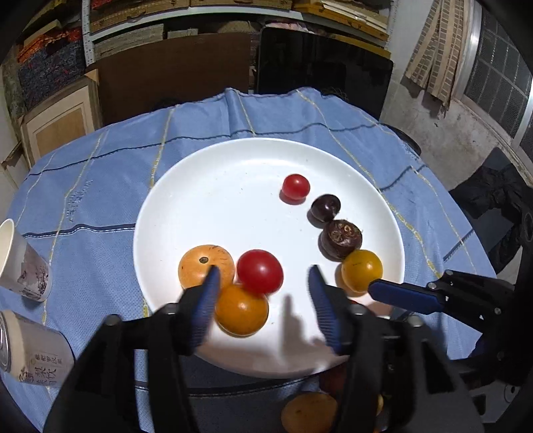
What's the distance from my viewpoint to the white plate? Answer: It's 232 mm away.
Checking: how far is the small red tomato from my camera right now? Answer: About 210 mm from the camera.
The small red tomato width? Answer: Probably around 29 mm.
